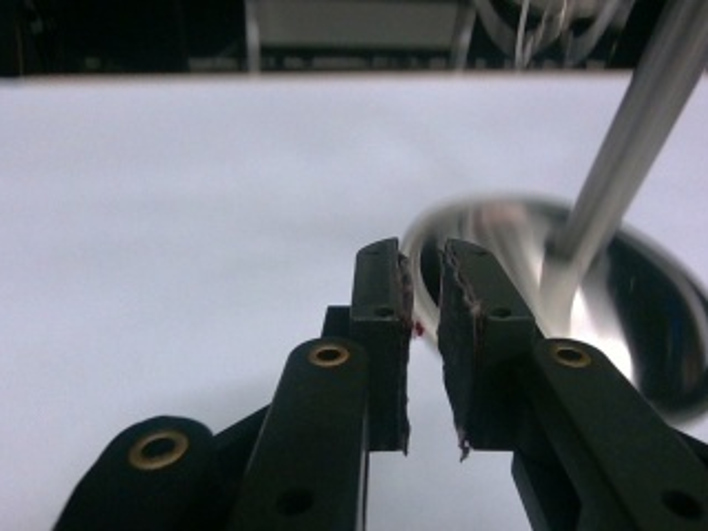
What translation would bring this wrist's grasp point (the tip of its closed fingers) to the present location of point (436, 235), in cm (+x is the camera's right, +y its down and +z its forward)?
(2.5, -1.6, 11.9)

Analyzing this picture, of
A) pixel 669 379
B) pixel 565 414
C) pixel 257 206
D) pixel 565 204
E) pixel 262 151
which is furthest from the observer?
pixel 262 151

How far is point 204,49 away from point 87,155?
5.982 feet

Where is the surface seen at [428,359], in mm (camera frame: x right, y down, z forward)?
(28, 35, 179)

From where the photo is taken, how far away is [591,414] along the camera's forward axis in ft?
0.192

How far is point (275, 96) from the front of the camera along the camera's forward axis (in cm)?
34.7

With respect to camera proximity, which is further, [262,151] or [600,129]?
[600,129]

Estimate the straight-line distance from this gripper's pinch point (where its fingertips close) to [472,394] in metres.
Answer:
0.037

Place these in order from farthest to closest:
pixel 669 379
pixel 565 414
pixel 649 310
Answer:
1. pixel 649 310
2. pixel 669 379
3. pixel 565 414

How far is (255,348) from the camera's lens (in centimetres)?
17.7

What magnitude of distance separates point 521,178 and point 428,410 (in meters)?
0.183

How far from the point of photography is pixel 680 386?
0.176 metres

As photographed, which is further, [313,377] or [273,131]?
[273,131]

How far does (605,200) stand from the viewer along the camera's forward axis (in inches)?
7.02

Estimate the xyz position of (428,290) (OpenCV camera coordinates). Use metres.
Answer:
(0.031, 0.011, 0.200)

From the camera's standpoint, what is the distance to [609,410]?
59mm

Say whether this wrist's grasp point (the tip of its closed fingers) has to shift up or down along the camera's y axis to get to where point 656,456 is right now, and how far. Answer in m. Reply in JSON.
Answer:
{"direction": "down", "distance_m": 0.019}

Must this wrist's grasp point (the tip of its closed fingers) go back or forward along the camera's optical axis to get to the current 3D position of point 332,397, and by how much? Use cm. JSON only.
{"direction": "back", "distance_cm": 4.7}

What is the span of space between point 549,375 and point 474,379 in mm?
14

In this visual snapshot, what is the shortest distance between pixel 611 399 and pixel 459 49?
1.888 metres

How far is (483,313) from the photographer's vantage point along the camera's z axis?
77mm

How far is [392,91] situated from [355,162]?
0.120m

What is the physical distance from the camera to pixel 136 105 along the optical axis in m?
0.315

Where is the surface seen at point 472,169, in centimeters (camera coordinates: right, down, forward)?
(7.3, -5.9, 29.4)

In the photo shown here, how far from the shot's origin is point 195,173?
261mm

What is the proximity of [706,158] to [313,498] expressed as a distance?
41.1 cm

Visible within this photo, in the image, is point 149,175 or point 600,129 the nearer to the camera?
point 149,175
